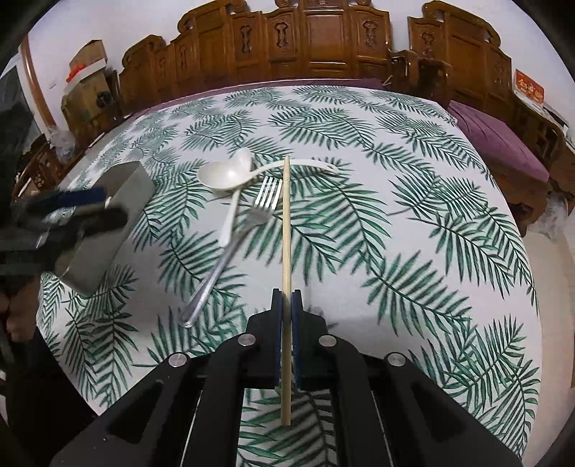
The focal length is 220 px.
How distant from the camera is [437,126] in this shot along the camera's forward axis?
1.102ft

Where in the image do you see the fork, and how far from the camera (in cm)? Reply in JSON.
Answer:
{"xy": [257, 215], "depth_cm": 23.4}

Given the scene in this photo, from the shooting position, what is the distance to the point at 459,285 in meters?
0.158

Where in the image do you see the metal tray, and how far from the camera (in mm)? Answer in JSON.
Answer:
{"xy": [108, 230], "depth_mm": 115}

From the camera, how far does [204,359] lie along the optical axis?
72mm

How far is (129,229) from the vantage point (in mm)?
255

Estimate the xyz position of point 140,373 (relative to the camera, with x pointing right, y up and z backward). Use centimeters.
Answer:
(-13.5, -12.1, -14.5)

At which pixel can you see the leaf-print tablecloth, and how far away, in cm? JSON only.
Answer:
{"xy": [413, 223], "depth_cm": 20.5}

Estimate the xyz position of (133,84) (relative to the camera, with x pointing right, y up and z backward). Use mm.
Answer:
(-1278, 1329, -1156)

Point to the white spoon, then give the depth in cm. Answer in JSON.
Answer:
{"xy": [225, 176], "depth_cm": 27.8}

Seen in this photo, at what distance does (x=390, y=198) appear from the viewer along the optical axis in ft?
0.752

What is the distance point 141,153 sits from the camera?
0.414 meters

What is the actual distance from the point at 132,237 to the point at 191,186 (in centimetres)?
11.1

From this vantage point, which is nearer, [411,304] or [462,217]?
[411,304]

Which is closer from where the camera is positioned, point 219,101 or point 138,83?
point 219,101

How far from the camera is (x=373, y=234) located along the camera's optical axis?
204 mm

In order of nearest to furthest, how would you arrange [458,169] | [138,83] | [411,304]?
[411,304] → [458,169] → [138,83]

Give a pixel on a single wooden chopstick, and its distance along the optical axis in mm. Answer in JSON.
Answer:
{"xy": [286, 252], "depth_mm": 147}

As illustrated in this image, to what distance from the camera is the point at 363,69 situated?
2.792 feet

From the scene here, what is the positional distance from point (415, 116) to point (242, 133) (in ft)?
1.206

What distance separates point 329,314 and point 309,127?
315 millimetres

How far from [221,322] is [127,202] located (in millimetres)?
217
